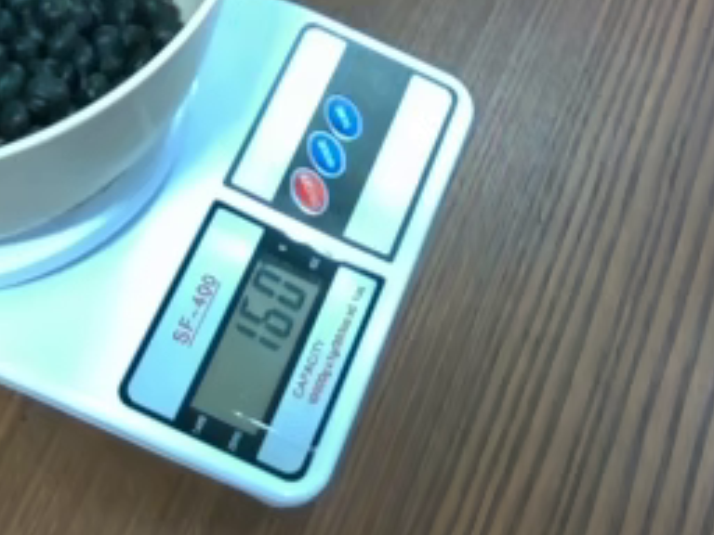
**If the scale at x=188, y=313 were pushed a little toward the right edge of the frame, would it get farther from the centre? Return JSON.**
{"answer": "no"}

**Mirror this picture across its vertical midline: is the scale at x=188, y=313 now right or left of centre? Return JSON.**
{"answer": "right"}

